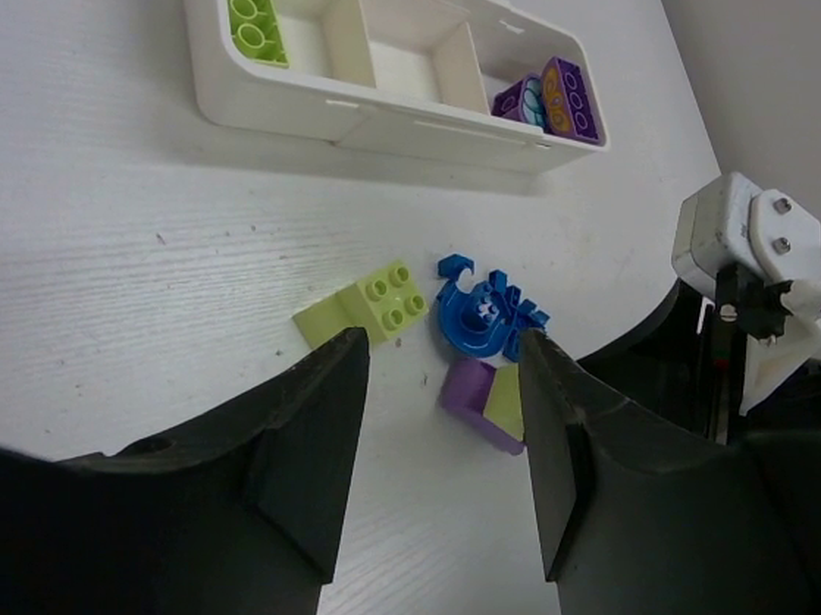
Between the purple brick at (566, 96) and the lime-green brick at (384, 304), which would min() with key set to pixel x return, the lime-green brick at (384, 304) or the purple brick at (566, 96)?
The lime-green brick

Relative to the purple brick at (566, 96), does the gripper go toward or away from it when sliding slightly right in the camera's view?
Toward

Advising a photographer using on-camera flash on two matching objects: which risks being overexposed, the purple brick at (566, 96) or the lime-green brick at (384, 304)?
The lime-green brick

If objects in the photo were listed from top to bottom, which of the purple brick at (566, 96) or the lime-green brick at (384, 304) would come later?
The lime-green brick

